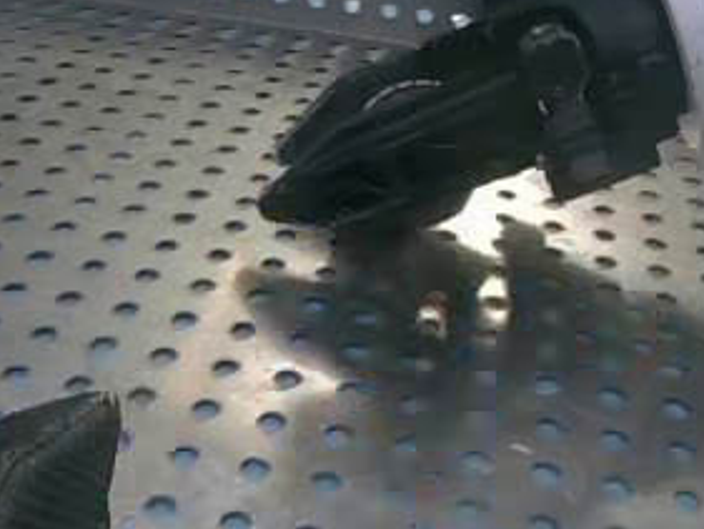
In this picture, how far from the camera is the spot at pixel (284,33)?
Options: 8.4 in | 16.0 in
16.0 in
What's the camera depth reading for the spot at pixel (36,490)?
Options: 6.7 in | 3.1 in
3.1 in
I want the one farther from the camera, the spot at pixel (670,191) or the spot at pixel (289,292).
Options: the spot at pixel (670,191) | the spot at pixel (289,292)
the spot at pixel (670,191)
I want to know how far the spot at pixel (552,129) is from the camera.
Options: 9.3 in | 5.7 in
9.3 in
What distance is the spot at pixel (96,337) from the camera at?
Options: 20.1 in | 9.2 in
9.2 in
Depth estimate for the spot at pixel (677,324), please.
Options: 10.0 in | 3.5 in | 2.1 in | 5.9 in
10.0 in
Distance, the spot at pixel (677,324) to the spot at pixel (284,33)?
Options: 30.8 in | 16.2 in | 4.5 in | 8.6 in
8.6 in
